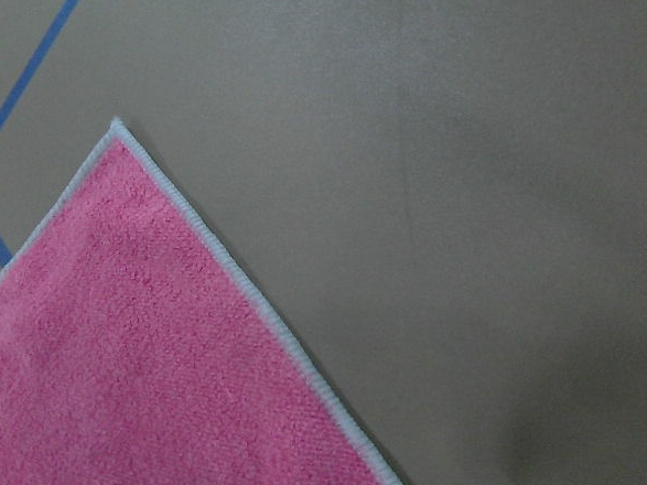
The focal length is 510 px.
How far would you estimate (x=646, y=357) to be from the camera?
150mm

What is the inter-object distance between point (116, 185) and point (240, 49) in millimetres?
90

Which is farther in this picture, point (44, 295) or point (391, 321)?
point (44, 295)

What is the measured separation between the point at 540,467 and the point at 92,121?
256 millimetres

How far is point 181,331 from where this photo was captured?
21.8cm

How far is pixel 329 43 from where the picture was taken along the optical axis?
21.2cm

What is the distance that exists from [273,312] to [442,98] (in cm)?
10.4

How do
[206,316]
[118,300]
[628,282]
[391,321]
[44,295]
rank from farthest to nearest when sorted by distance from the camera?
[44,295]
[118,300]
[206,316]
[391,321]
[628,282]

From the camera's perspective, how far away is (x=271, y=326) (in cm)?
20.1

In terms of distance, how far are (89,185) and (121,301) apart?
0.065 meters

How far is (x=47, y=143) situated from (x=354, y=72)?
18.2 cm

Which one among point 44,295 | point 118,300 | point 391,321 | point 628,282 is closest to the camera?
point 628,282

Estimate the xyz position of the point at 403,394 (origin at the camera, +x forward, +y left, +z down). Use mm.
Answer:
(179, -28, 53)

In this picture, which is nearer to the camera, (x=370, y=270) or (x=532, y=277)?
(x=532, y=277)

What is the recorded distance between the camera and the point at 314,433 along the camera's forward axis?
18.5cm

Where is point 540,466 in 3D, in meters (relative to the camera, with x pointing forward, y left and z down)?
(0.158, -0.067, 0.069)

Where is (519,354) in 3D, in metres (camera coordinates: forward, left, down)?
(0.165, -0.063, 0.036)

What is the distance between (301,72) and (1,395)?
22.1 cm

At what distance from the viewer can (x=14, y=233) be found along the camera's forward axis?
0.921 ft

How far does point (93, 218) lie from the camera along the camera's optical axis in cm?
24.9

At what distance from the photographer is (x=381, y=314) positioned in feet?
0.610

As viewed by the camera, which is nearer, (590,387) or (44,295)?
(590,387)

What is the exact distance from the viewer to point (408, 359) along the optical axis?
18.0 cm
